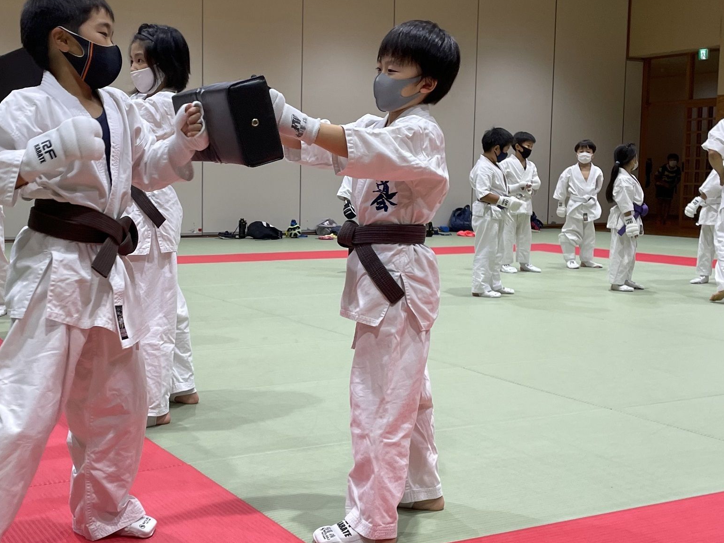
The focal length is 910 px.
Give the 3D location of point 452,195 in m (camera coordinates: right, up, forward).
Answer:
(1.53, 1.32, 16.05)

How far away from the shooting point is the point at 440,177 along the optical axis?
2.55 meters

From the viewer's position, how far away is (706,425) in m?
4.03

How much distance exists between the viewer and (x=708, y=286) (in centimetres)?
904

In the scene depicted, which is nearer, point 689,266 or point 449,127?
point 689,266

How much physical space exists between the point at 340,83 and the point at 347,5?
1.23 metres

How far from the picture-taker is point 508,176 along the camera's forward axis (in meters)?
9.42

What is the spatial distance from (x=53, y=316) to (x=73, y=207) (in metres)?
0.28

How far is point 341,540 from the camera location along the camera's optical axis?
2.56m

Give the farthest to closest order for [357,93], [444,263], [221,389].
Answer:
[357,93], [444,263], [221,389]

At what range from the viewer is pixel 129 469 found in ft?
8.18

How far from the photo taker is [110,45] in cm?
230

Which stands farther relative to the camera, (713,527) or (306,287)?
(306,287)

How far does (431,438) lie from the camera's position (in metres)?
2.89

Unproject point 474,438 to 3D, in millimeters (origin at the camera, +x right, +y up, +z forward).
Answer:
(439, -665, 3723)

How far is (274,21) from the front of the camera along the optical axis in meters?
13.8

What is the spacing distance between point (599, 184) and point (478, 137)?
5.48 metres

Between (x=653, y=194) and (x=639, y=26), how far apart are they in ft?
11.9

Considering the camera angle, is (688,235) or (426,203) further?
(688,235)

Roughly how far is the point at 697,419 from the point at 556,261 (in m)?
7.54

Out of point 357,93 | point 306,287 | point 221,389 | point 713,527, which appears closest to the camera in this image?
point 713,527

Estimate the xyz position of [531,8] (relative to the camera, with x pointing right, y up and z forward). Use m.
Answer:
(2.92, 4.60, 16.31)

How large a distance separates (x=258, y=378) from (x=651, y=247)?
10.0 meters
